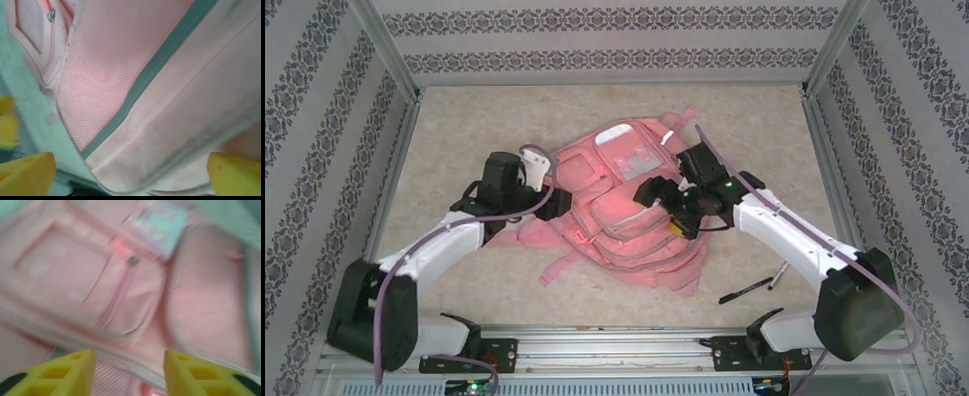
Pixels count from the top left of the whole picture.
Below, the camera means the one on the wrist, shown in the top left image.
Along the camera's viewing axis, the point at (47, 107) is 43.6 cm out.
The point at (42, 126) is at a depth of 51.2 cm.
The distance from the camera to the point at (31, 133) exceeds that to the point at (62, 130) by 17.5 cm.
Of the point at (50, 29) and the point at (222, 149), the one farther from the camera is the point at (50, 29).
The picture puts the point at (76, 181) at a depth of 50.3 cm.
